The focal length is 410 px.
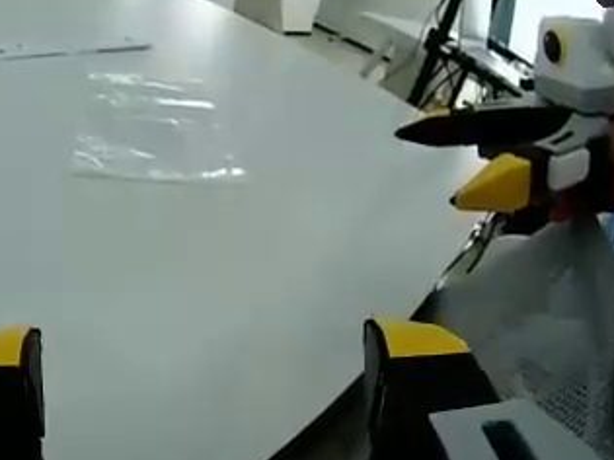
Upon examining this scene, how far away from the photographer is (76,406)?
0.610 feet

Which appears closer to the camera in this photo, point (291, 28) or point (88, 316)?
point (88, 316)

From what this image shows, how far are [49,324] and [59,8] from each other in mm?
738

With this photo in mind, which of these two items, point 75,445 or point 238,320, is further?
point 238,320

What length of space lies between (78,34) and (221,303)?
0.565 m

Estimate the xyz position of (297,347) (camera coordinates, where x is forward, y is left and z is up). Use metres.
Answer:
(0.281, 0.003, -0.082)

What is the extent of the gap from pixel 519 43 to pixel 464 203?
5.767ft

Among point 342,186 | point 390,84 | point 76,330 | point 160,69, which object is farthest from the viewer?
point 390,84

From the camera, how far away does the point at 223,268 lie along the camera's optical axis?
0.311 m

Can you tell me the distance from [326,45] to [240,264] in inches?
176.07

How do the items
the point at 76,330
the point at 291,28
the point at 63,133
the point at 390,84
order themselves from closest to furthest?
the point at 76,330, the point at 63,133, the point at 390,84, the point at 291,28

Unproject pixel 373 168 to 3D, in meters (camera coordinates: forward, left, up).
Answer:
(0.534, -0.088, 0.077)

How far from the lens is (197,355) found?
0.246 m

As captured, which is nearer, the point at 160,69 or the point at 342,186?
the point at 342,186

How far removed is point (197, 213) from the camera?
0.345 m

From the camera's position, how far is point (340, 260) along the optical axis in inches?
14.60

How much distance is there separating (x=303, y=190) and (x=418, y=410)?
36.2 cm

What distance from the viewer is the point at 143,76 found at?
1.678 feet

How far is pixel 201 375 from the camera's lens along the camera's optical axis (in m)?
0.236

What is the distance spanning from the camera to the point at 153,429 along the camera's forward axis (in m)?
0.198

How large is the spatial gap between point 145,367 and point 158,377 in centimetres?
1.0

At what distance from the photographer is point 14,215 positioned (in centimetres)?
25.6

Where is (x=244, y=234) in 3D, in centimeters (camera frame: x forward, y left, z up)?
(34.8, 5.3, -0.4)
